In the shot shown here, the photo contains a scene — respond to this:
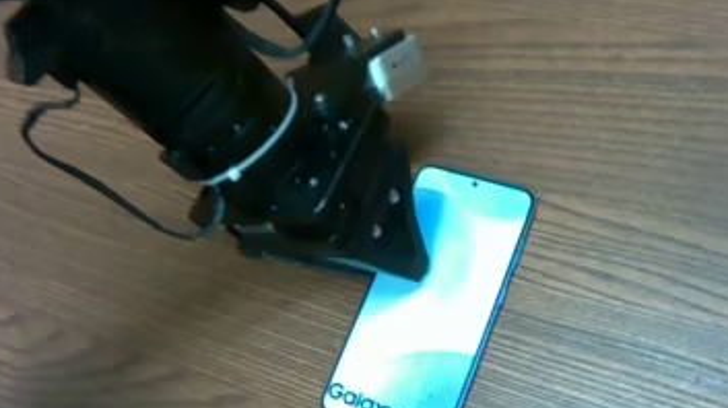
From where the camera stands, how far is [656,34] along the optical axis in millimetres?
405

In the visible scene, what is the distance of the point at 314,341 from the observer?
39.1cm

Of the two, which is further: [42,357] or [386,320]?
[42,357]

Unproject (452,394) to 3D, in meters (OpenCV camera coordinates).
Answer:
(0.047, 0.101, 0.345)

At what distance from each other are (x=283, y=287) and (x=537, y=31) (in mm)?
230

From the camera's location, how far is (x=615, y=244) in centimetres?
35.9

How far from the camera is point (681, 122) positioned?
14.80 inches

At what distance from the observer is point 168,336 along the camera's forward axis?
16.65 inches

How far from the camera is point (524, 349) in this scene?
13.80 inches

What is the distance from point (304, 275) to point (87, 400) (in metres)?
0.155

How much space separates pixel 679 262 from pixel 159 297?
0.314 m

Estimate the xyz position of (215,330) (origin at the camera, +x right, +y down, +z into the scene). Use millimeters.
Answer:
(-89, 78, 414)

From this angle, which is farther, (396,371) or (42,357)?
(42,357)

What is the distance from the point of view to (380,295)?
1.257 feet

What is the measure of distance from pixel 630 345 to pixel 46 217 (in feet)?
1.308

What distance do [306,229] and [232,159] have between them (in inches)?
1.68

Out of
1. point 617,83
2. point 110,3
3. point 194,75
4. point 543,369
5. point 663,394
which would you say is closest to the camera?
point 110,3

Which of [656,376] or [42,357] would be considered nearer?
[656,376]

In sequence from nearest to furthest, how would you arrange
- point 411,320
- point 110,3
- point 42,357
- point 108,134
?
point 110,3
point 411,320
point 42,357
point 108,134

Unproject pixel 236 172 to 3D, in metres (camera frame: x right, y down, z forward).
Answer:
(-0.052, -0.013, 0.286)

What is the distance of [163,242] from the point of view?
454 mm

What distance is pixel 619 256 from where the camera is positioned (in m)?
0.355

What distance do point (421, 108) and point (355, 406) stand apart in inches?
7.57
